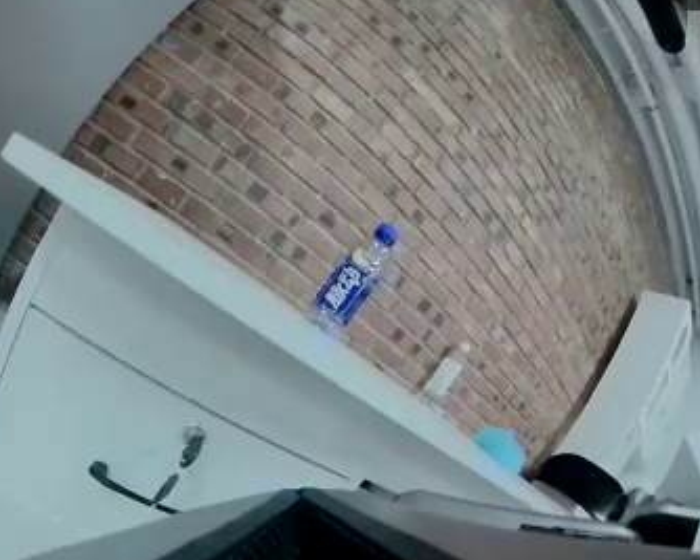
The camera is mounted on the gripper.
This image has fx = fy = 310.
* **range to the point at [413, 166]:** 86.2 cm.
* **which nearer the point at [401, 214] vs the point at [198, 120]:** The point at [198, 120].
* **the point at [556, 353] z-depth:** 123.6 cm.
